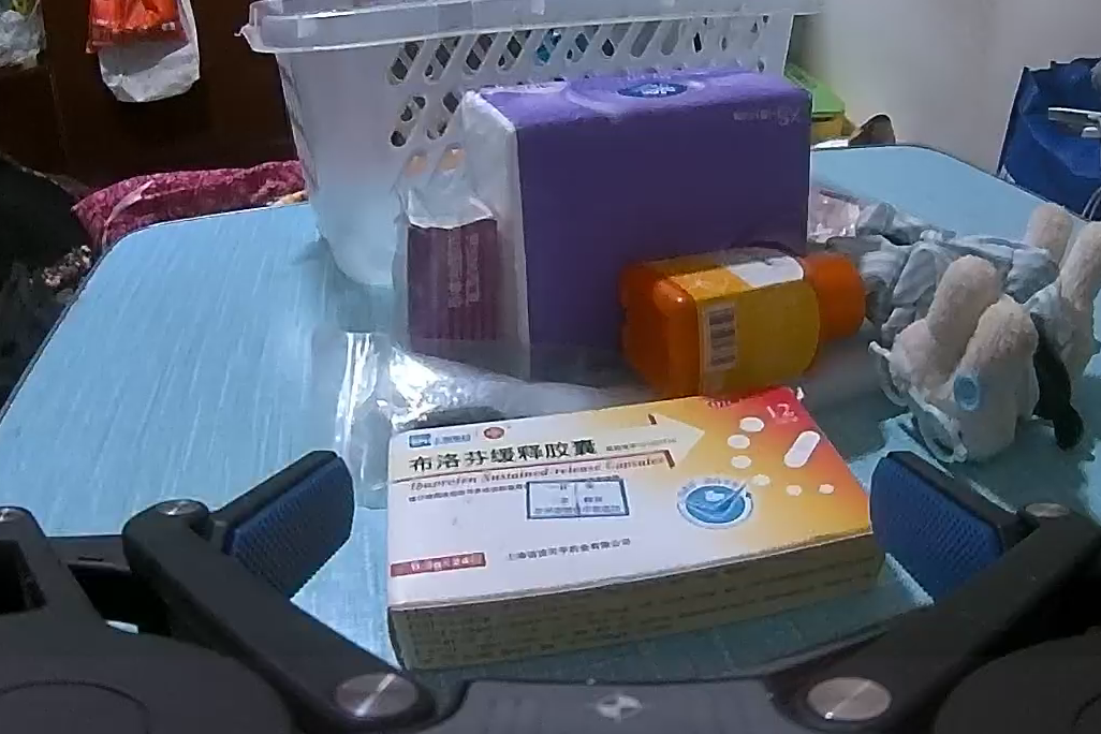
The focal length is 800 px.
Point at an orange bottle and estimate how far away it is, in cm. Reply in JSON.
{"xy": [735, 321], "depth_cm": 24.4}
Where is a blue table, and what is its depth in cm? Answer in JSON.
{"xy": [182, 332], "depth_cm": 32.4}
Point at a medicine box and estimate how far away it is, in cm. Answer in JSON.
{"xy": [622, 503], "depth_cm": 19.6}
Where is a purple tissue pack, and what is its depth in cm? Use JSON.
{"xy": [644, 192], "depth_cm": 26.8}
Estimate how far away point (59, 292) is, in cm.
102.9
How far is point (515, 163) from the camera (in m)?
0.250
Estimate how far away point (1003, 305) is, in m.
0.219
